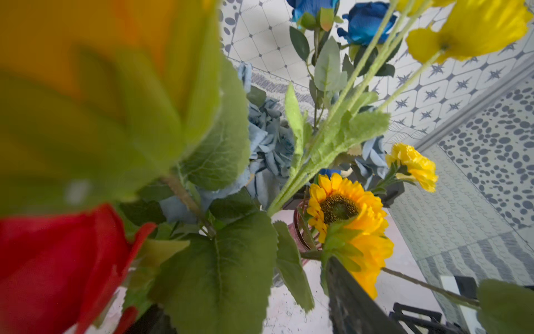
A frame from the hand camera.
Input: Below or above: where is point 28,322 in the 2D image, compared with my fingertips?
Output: below
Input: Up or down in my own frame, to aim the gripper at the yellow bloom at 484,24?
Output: up
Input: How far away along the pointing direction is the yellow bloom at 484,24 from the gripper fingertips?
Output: 0.082 m
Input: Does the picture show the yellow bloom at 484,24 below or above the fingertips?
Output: above
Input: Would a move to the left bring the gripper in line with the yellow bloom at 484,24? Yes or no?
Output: no
